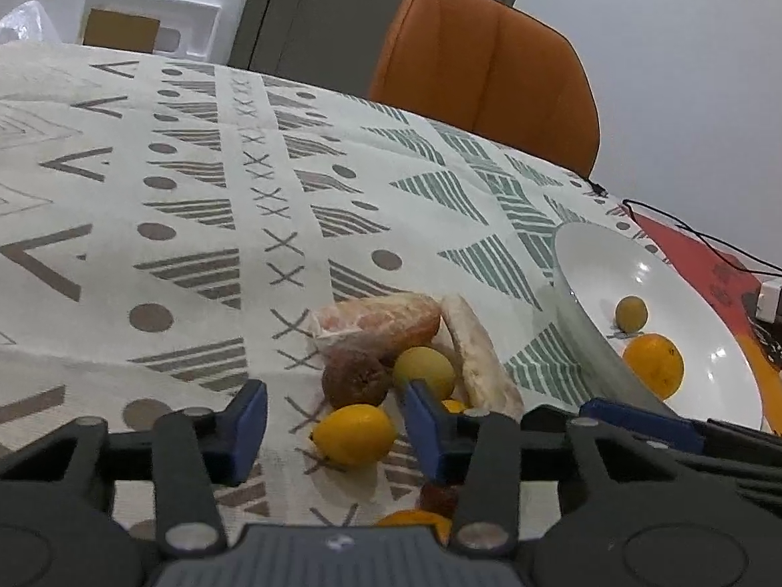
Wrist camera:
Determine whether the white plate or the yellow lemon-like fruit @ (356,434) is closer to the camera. yellow lemon-like fruit
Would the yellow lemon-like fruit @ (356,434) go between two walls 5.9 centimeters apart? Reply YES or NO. YES
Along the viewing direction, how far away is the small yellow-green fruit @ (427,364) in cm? 19.8
